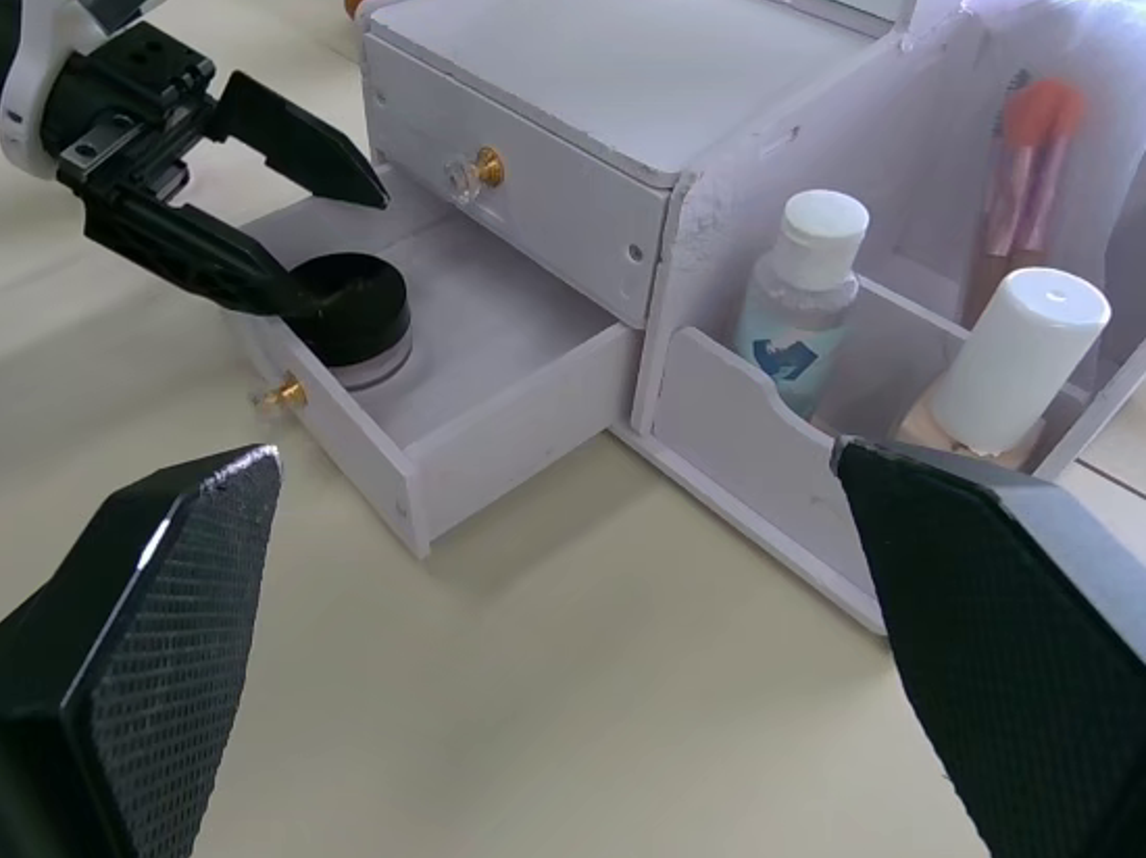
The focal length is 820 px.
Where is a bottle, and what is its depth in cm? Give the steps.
Pixel: (805, 284)
Opposite edges: (772, 378), (834, 193)
Size in pixels = √((834 − 772)² + (378 − 193)²) = 195 px
Actual size ≈ 5.7 cm
Distance = focal length × actual size ÷ size in pixels = 820 × 5.7 ÷ 195 = 24.0 cm
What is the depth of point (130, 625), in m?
0.062
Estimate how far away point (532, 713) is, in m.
0.244
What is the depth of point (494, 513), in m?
0.298
